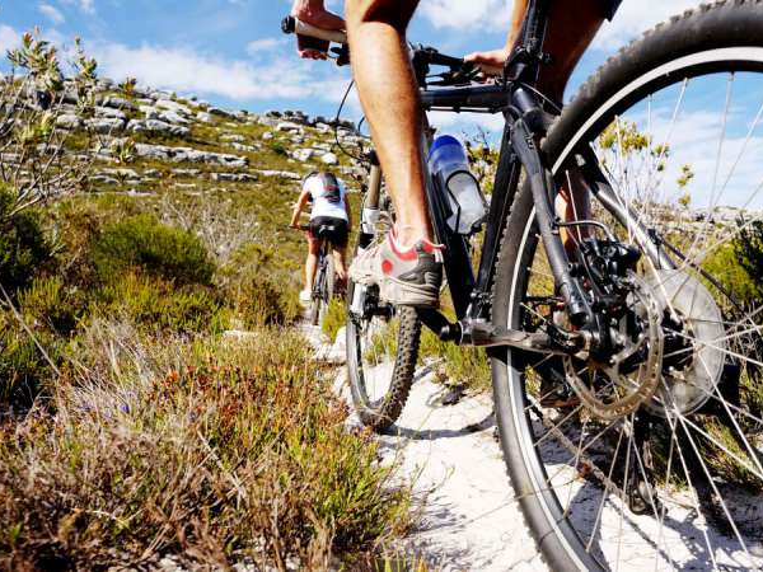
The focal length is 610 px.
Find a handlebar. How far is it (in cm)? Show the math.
Location: (417, 56)
Edges: (280, 26), (496, 74)
Span in pixels = sqrt((496 - 280)^2 + (74 - 26)^2) = 221 px
Actual span: about 46.8 cm
Depth = focal length * actual span / span in pixels = 610 * 46.8 / 221 = 129.2 cm
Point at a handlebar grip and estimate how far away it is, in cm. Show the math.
Location: (312, 31)
Edges: (280, 23), (346, 38)
Span in pixels = sqrt((346 - 280)^2 + (38 - 23)^2) = 68 px
Actual span: about 14.4 cm
Depth = focal length * actual span / span in pixels = 610 * 14.4 / 68 = 129.2 cm
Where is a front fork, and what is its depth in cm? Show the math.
Location: (368, 225)
Edges: (356, 314), (374, 151)
Span in pixels = sqrt((374 - 356)^2 + (314 - 151)^2) = 164 px
Actual span: about 42.8 cm
Depth = focal length * actual span / span in pixels = 610 * 42.8 / 164 = 159.2 cm
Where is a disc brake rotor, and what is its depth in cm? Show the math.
Location: (613, 375)
Edges: (594, 417), (656, 298)
Span in pixels = sqrt((656 - 594)^2 + (417 - 298)^2) = 134 px
Actual span: about 16.6 cm
Depth = focal length * actual span / span in pixels = 610 * 16.6 / 134 = 75.6 cm
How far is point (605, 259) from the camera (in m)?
0.78
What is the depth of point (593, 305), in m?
0.78
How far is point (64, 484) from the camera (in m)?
0.73
